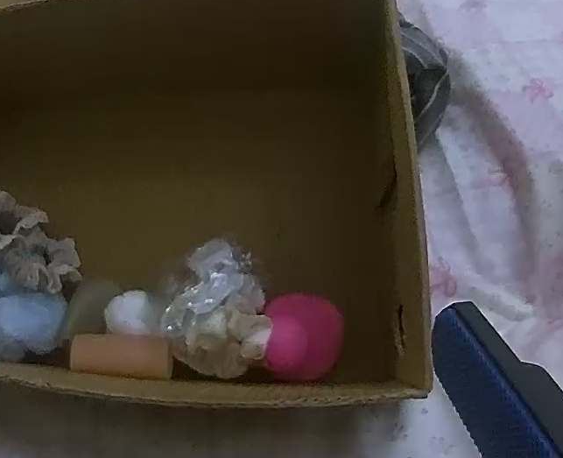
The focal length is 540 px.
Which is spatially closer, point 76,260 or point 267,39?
point 267,39

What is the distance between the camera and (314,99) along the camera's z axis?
316 mm

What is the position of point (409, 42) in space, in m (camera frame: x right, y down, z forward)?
(0.086, -0.119, 0.330)

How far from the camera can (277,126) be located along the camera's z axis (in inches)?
12.40

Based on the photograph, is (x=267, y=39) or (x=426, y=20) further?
(x=426, y=20)

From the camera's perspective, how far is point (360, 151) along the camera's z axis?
1.003 ft

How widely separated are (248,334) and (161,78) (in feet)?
0.541

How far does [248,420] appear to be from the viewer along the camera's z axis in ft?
0.804

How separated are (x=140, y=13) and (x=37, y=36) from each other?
64mm

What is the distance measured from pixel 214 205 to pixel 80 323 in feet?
0.327

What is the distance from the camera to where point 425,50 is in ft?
1.078

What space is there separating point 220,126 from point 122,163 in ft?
0.211

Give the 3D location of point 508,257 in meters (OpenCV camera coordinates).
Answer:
(0.137, 0.021, 0.306)

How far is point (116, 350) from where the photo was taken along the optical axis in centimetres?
25.2

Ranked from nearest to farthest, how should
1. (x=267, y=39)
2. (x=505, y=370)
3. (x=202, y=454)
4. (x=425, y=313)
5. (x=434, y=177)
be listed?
(x=505, y=370) → (x=425, y=313) → (x=202, y=454) → (x=267, y=39) → (x=434, y=177)

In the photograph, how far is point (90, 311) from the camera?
27.1 cm

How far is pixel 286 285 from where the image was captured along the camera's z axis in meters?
0.287

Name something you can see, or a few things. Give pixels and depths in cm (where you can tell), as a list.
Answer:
- clear crinkled wrapper (214,292)
- peach cylinder (120,354): 25.1 cm
- beige ruffled scrunchie (26,240): 28.1 cm
- small white ball (131,310): 26.7 cm
- cardboard box (149,109): 32.4 cm
- pink ball (304,336): 25.2 cm
